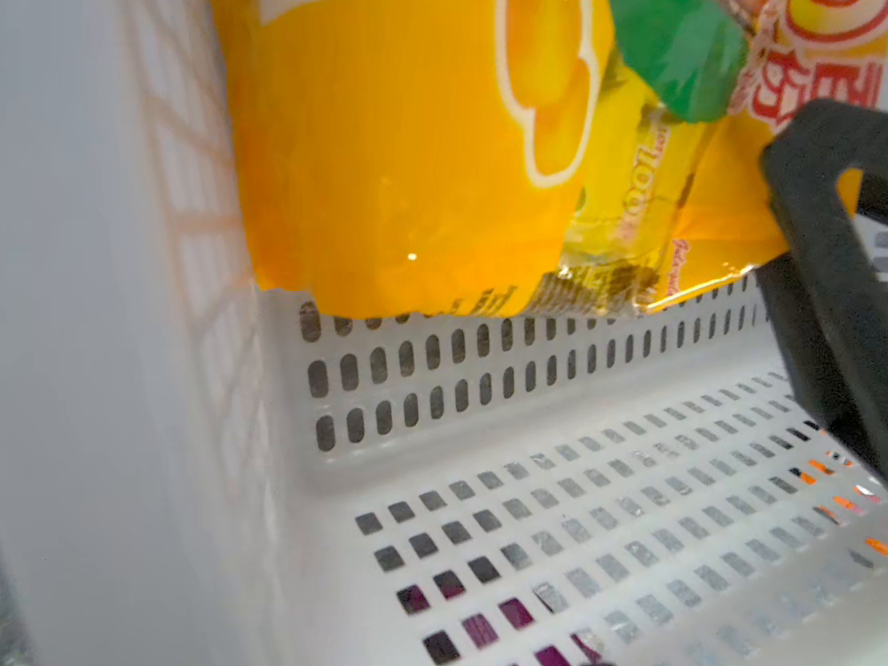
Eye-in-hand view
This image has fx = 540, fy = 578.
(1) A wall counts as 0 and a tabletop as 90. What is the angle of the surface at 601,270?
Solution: around 53°
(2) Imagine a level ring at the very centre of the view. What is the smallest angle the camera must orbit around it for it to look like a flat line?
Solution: around 60°
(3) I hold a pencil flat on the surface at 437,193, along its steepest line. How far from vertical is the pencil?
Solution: around 81°
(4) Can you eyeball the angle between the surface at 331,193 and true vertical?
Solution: around 43°
